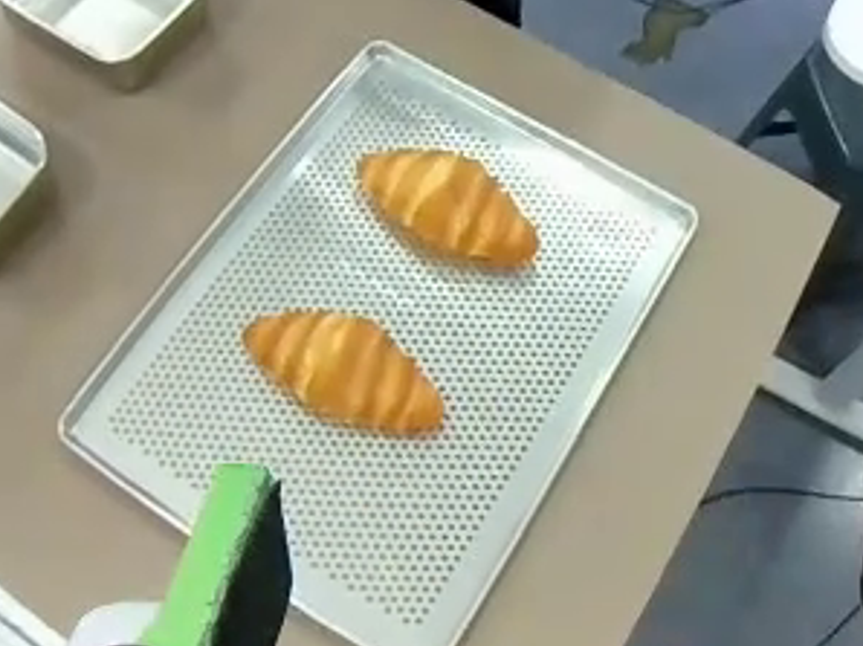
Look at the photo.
viewer distance to the bread at <334, 363>	26.3 inches
the bread at <334, 363> real width	2.8 inches
the bread at <334, 363> tip-to-tip length	4.5 inches
the perforated metal tray at <403, 525> → the bread at <334, 363> length	4.6 inches
